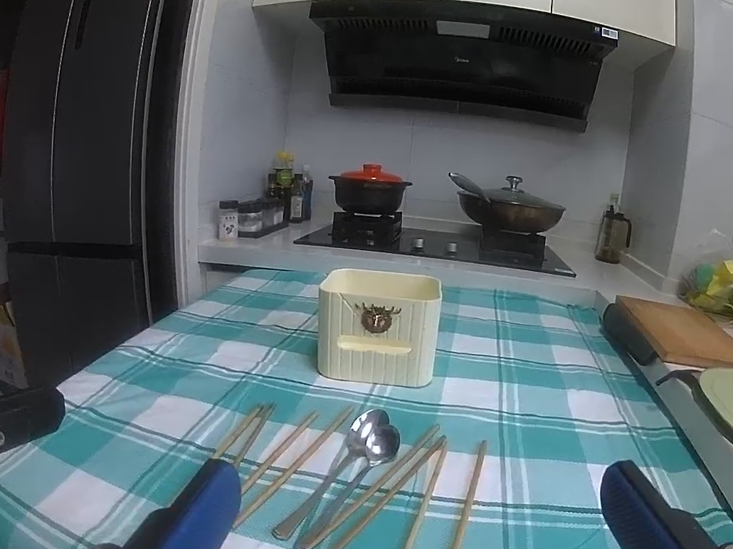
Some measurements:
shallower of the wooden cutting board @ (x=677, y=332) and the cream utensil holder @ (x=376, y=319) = the cream utensil holder
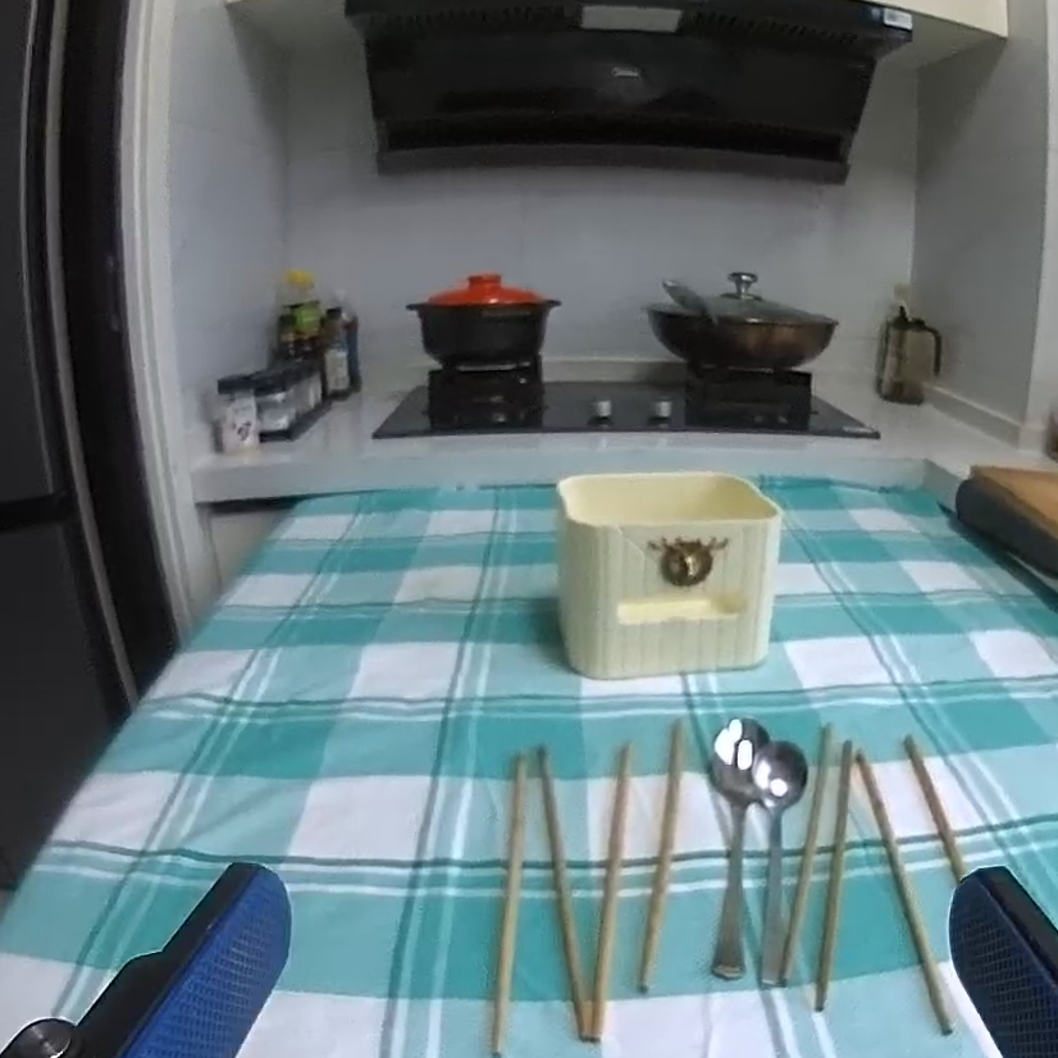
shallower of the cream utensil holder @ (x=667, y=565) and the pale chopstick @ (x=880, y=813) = the pale chopstick
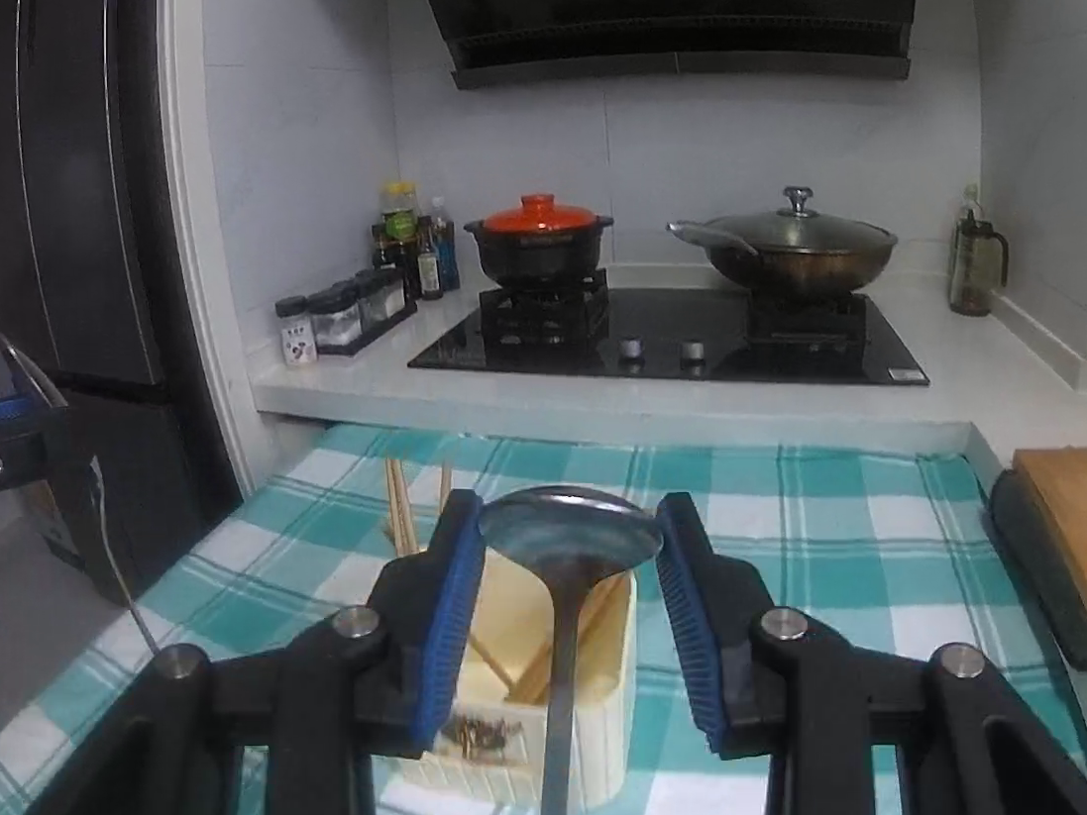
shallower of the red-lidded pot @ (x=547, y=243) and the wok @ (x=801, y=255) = the wok
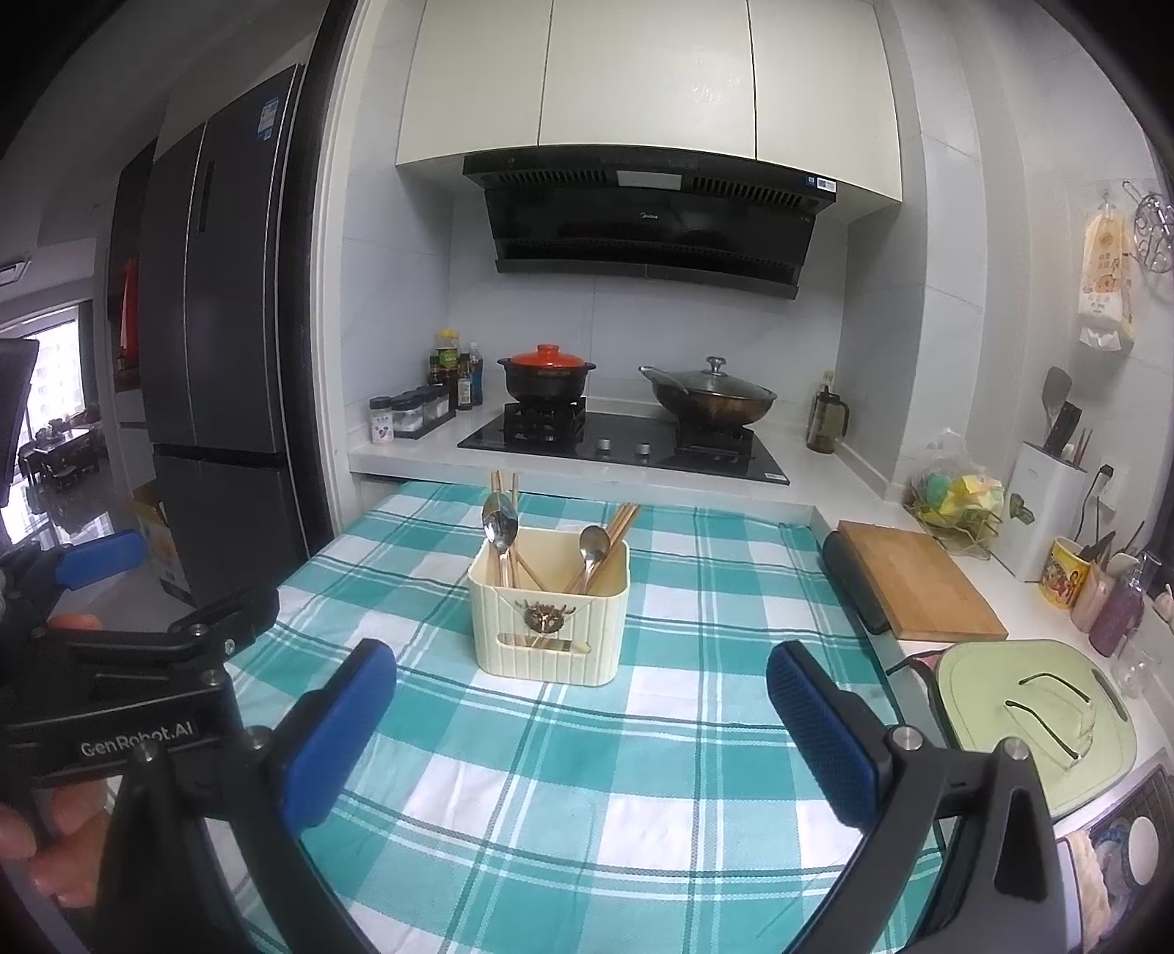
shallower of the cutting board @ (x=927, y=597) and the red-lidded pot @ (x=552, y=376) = the cutting board
